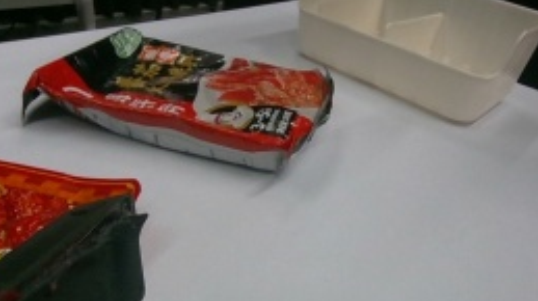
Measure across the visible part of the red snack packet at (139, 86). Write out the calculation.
True size: about 19.1 cm
Edge pixels: (44, 66), (318, 125)
Apparent size = sqrt((318 - 44)^2 + (125 - 66)^2) = 280 px
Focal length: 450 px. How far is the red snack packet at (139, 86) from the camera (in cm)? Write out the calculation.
Depth = focal length * true size / apparent size = 450 * 19.1 / 280 = 30.7 cm
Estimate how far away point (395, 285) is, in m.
0.243
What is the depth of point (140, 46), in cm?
39.3
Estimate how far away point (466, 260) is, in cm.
27.0
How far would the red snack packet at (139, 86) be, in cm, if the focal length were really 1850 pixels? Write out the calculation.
Depth = focal length * true size / apparent size = 1850 * 19.1 / 280 = 126.2 cm
